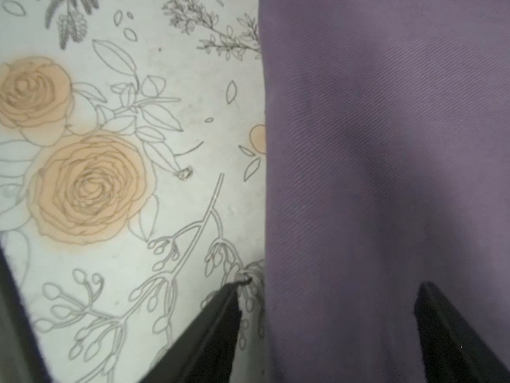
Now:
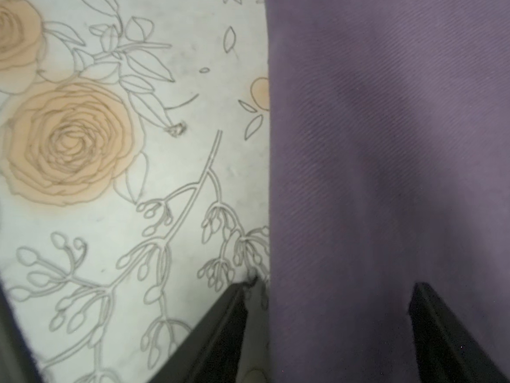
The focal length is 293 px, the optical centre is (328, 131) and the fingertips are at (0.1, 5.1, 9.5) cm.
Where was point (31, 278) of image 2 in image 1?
[54, 311]
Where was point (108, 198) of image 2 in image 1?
[123, 236]
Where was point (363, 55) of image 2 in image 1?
[348, 105]
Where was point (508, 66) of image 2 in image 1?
[478, 110]
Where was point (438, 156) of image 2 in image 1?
[417, 193]
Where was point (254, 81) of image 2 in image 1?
[253, 128]
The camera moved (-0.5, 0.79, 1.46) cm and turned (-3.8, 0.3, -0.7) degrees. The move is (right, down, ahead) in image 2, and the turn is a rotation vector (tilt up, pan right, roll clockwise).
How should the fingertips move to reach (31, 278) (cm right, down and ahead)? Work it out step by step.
In image 1: (54, 311)
Lens distortion: small
Without the rotation = (54, 311) rotated by (3.8, -0.3, 0.7) degrees = (59, 283)
Disparity in x = 59 - 31 = 28 px
Pixels from centre = 59 - 328 = -269 px
Depth = (focal length * move right - pixels from centre * move ahead) / disparity = (293 * (-0.5) - (-269) * 1.46) / 28 = (-146.5 - (-392.74)) / 28 = 246.24 / 28 = 8.8 cm
Right of the camera ~ -9.0 cm
Down from the camera ~ 4.1 cm
Offset = (right, down, depth) - fingertips = (-9.0, 4.1, 8.8) - (0.1, 5.1, 9.5) = (-9.1, -1.0, -0.7) cm
Would the fingertips close on that exact spot? no
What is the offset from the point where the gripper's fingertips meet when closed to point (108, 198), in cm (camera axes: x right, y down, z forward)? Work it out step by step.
In image 1: (123, 236)
Lens distortion: small
Without the rotation = (123, 236) rotated by (3.8, -0.3, 0.7) degrees = (124, 212)
Disparity in x = 124 - 108 = 16 px
Pixels from centre = 124 - 328 = -204 px
Depth = (focal length * move right - pixels from centre * move ahead) / disparity = (293 * (-0.5) - (-204) * 1.46) / 16 = (-146.5 - (-297.84)) / 16 = 151.34 / 16 = 9.5 cm
Right of the camera ~ -7.2 cm
Down from the camera ~ 2.0 cm
Offset = (right, down, depth) - fingertips = (-7.2, 2.0, 9.5) - (0.1, 5.1, 9.5) = (-7.3, -3.1, 0.0) cm
Would the fingertips close on that exact spot? no
